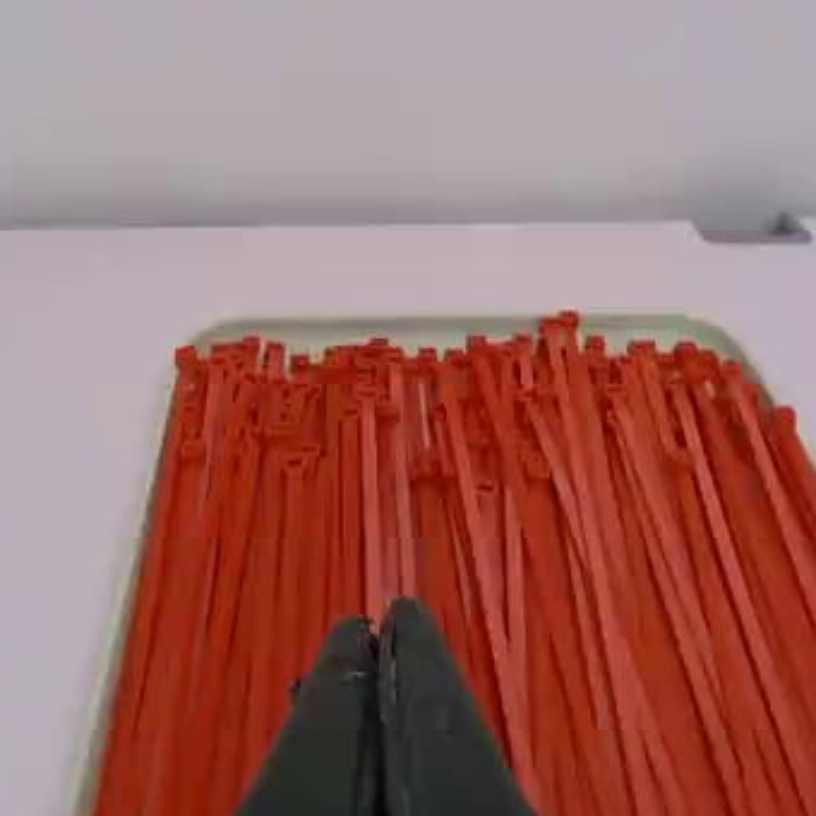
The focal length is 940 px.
What's the horizontal offset of the tray at (433, 327) from the tool tip in this view? Right: 2.6 centimeters.
By how much should the gripper move forward to bring its tips level with the tray at (433, 327)? 33.9 centimeters.
